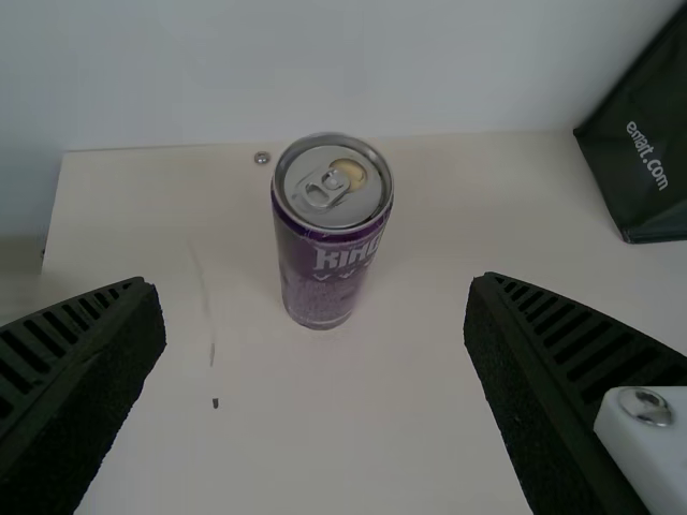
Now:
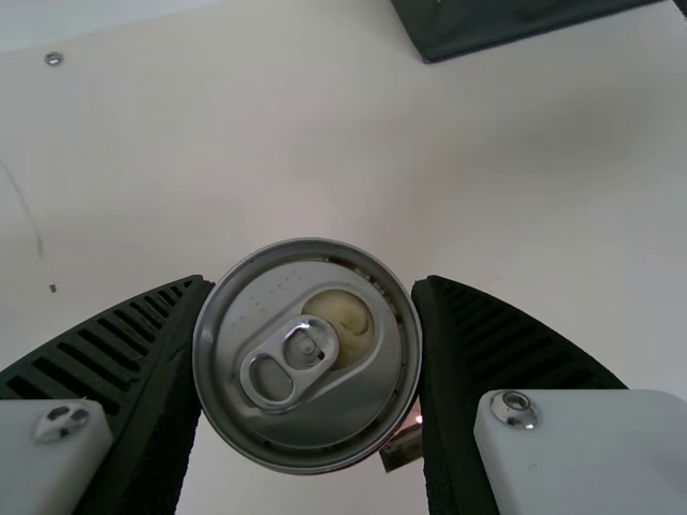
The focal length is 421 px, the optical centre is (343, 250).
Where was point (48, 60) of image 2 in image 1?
[257, 158]
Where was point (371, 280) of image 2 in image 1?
moved
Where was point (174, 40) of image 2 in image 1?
hidden
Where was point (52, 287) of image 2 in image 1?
[214, 400]
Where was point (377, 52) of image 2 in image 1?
[577, 218]
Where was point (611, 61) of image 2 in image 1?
out of view
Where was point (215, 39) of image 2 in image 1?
[418, 170]
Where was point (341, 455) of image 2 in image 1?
moved
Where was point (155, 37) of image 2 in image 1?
hidden
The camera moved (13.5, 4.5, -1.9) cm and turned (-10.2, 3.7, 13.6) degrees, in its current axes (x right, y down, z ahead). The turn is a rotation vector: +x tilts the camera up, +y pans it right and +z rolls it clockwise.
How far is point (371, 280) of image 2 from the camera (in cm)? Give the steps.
In image 1: it moved, so can't triangulate
Depth by eye ~ 10.9 cm
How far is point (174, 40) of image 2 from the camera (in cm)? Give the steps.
In image 1: hidden, so can't triangulate
Depth by eye ~ 37.7 cm
